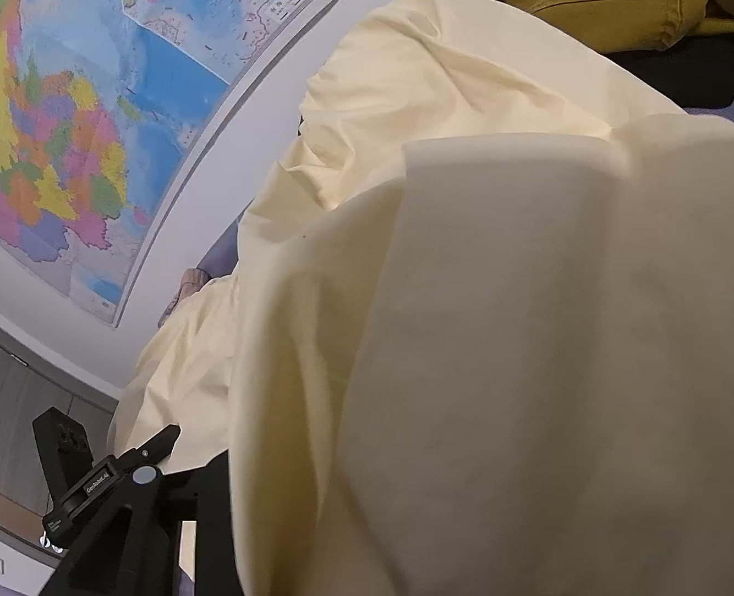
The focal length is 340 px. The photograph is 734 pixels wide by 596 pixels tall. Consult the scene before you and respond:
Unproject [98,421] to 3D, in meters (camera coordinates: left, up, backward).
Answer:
(1.227, -0.553, -1.104)

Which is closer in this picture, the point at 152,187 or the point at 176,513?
the point at 176,513

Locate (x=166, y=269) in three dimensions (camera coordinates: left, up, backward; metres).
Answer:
(0.379, 0.056, -0.561)

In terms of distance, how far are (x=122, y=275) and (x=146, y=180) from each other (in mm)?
295

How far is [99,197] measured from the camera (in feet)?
1.396

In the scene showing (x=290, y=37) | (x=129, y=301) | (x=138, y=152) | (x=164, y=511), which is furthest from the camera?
(x=129, y=301)

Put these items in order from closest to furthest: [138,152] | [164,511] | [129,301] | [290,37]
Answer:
[164,511] < [290,37] < [138,152] < [129,301]

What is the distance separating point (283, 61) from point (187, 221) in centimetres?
29.8

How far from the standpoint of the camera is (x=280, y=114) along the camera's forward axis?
0.328 m

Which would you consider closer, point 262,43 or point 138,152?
point 262,43

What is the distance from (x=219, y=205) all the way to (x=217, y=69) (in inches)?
8.06

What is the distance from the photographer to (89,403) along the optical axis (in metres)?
1.101

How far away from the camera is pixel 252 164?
15.04 inches

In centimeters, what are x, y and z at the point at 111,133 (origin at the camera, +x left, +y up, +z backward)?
(35.6, 23.3, -33.0)

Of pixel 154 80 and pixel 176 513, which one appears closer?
pixel 176 513

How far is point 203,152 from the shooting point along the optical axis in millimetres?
371

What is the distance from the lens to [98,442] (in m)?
1.065

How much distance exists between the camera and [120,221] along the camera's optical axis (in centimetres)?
47.3

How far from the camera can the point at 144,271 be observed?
1.867 ft

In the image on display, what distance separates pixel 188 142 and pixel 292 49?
184 millimetres

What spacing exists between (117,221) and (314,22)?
0.470 meters

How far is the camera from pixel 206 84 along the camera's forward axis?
291 millimetres

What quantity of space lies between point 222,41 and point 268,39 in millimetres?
49
